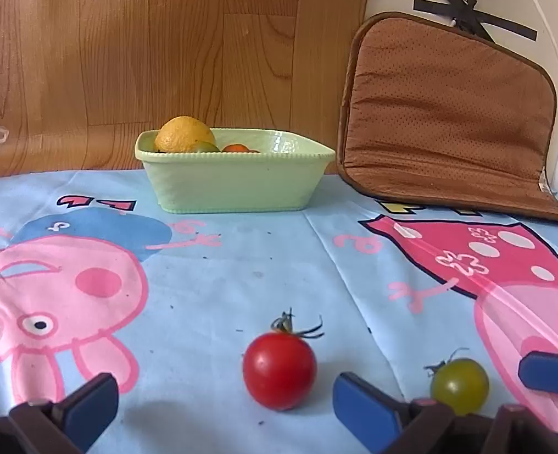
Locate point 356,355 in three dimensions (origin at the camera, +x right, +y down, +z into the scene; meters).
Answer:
(0.038, 0.060, 0.187)

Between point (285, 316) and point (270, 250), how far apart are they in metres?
0.08

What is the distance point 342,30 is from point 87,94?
334 mm

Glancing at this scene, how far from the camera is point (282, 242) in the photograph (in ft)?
0.96

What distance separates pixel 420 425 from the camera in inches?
3.36

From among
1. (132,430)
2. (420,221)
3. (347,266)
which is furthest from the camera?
(420,221)

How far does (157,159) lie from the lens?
299mm

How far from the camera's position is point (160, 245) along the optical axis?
10.78 inches

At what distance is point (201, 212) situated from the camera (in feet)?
1.10

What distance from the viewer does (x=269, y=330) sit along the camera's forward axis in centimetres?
19.9

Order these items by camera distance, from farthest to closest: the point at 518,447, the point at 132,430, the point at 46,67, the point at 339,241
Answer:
the point at 46,67, the point at 339,241, the point at 132,430, the point at 518,447

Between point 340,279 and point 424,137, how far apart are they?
0.37m

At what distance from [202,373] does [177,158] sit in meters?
0.18

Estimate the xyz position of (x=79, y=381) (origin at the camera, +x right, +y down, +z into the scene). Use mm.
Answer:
(-84, 64, 150)

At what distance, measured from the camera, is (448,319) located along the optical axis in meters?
0.22

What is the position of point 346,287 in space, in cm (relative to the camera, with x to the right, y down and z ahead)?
(4.1, 3.6, 24.2)

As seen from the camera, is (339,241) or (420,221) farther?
(420,221)

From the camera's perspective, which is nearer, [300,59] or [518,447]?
[518,447]

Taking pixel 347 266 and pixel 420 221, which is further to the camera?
pixel 420 221

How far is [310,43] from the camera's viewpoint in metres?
0.49

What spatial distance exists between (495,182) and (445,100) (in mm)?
137

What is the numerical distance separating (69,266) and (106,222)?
0.07 meters

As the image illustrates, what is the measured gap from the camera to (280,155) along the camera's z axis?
320 millimetres
